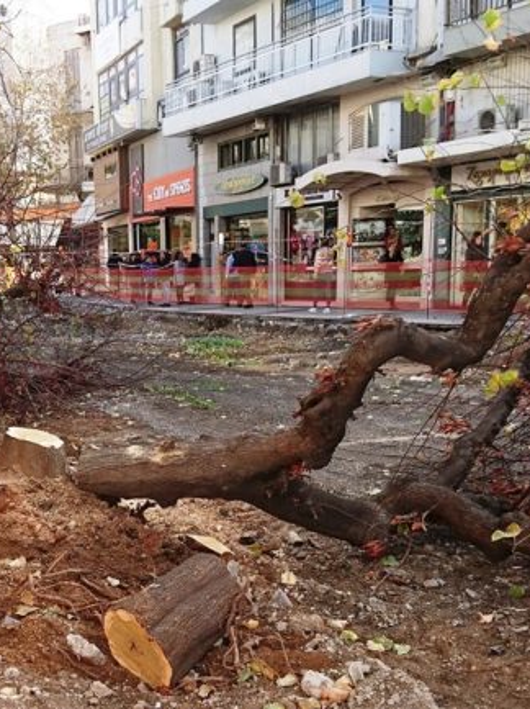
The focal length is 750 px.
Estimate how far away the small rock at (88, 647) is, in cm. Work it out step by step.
Endpoints: (65, 635), (104, 663)
Actual span ~ 20.2 cm
Apparent span = sqrt((104 - 65)**2 + (663 - 635)**2) = 48 px
Distance from the camera = focal length * actual span / apparent span = 750 * 20.2 / 48 = 315.6 cm
